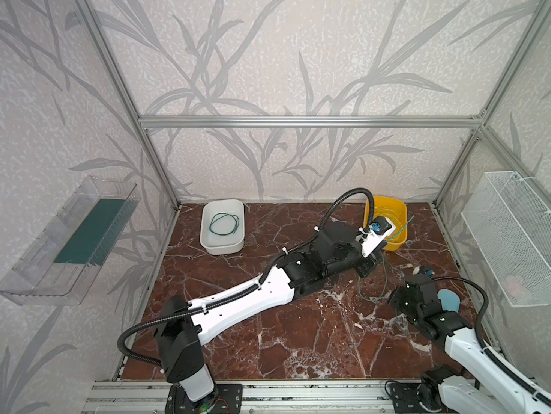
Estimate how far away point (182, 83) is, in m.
0.886
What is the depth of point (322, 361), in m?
0.816
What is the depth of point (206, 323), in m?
0.433
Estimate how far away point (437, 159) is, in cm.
112.0
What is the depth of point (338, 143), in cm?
107.0
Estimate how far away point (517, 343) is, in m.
0.845
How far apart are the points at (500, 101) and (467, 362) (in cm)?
82.9
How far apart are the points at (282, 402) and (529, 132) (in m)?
1.044
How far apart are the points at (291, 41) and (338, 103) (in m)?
0.241
